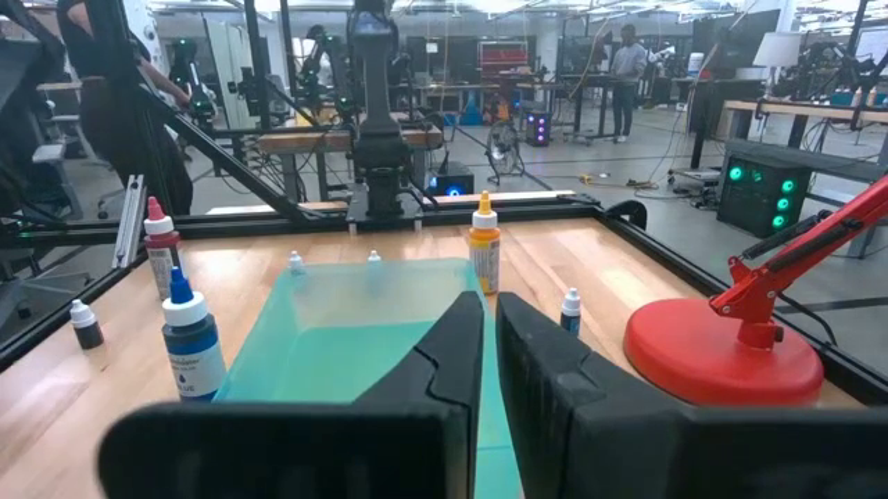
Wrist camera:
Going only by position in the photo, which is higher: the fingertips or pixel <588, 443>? In the photo, the fingertips appear higher than pixel <588, 443>.
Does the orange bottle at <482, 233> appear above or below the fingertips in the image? The orange bottle at <482, 233> appears above the fingertips in the image.
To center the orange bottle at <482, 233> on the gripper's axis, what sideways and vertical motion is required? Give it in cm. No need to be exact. Move 3 cm right and 10 cm down.
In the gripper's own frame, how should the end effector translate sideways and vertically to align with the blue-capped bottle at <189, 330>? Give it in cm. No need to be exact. Go 17 cm left and 9 cm down.
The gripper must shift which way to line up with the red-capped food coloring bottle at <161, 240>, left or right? Hmm, left.
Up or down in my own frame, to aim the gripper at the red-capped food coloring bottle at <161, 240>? The gripper should go down.
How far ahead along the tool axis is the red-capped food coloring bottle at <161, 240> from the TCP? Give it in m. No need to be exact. Around 0.25 m forward.
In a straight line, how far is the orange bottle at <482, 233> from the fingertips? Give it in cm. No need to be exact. The orange bottle at <482, 233> is 40 cm away.
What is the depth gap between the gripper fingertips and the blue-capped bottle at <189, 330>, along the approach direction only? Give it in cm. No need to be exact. Looks like 15 cm.
